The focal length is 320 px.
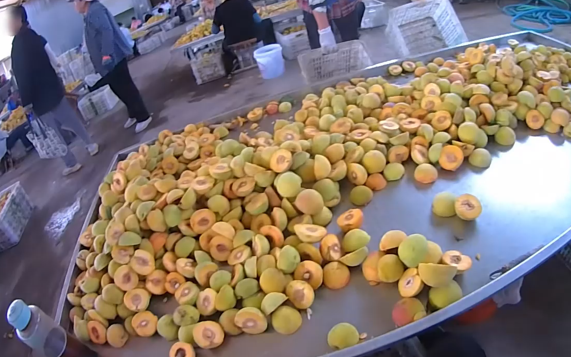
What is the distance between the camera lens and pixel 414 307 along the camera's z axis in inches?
20.14

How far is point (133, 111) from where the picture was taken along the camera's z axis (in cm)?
286.0

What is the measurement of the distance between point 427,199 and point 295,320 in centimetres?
42.7

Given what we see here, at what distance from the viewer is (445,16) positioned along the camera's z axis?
4.833ft

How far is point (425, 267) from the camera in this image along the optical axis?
20.40 inches

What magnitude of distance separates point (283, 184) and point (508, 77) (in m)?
0.82

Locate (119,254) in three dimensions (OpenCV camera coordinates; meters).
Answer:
(-0.440, 0.207, 0.743)

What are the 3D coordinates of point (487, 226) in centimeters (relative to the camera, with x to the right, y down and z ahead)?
(44.6, 12.0, 60.7)

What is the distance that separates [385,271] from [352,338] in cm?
14.5

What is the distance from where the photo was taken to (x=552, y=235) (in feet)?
1.67

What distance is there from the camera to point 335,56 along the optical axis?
162.6 cm

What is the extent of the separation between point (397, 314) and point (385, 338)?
3.14 inches

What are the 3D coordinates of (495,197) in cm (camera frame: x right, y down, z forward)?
(51.0, 6.0, 66.1)

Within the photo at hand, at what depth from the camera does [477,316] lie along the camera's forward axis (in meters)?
0.70

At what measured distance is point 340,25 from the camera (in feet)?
6.14

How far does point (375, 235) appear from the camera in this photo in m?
0.69

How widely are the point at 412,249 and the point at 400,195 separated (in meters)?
0.25
